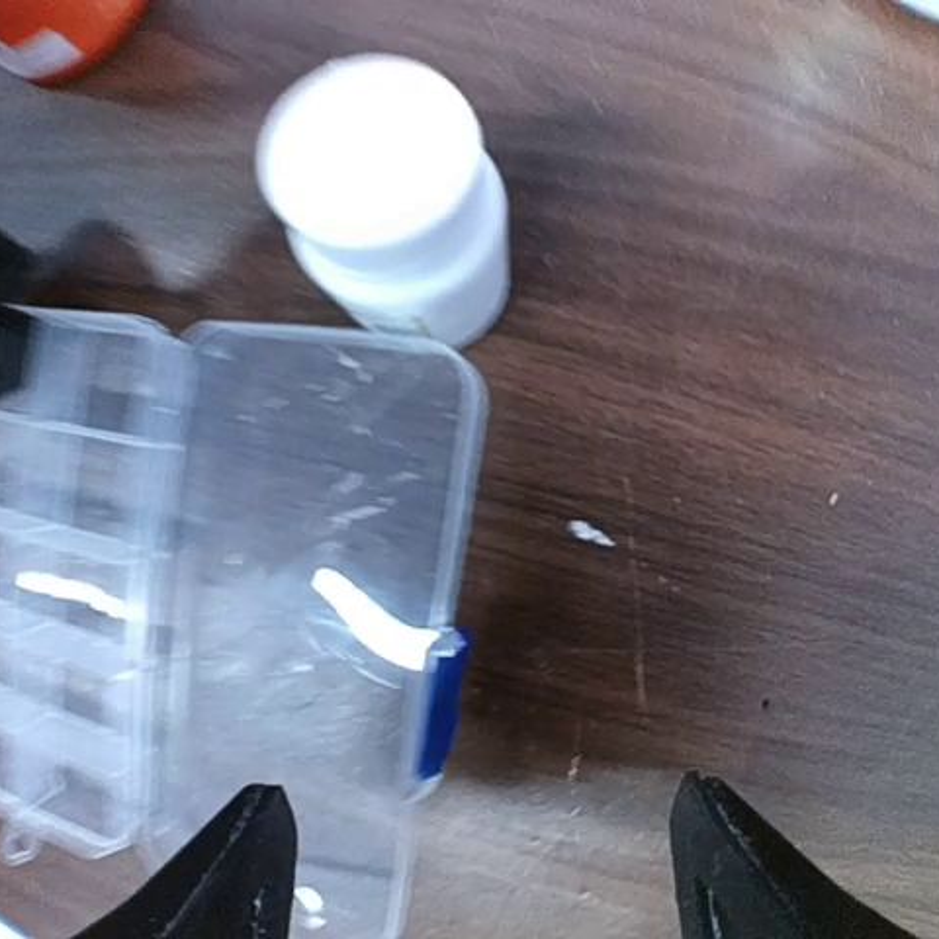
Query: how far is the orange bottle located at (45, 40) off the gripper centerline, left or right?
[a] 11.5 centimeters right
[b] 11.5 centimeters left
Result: [b] 11.5 centimeters left
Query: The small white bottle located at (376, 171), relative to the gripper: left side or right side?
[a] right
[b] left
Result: [b] left
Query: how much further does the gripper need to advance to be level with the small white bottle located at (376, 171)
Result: 2.3 centimeters
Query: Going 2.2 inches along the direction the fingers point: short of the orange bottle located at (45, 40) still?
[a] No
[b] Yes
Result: [b] Yes
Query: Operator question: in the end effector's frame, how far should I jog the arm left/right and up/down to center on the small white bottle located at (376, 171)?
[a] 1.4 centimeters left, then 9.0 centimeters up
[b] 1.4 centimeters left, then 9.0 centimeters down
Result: [a] 1.4 centimeters left, then 9.0 centimeters up
